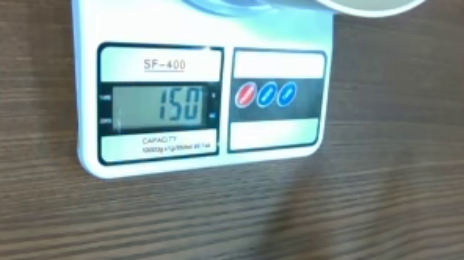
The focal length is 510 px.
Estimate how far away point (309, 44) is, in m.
0.286
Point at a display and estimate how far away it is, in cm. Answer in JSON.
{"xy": [149, 105], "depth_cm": 24.1}
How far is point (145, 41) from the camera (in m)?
0.231
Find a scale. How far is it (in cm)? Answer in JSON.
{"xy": [201, 63], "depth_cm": 25.0}
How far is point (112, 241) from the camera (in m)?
0.260
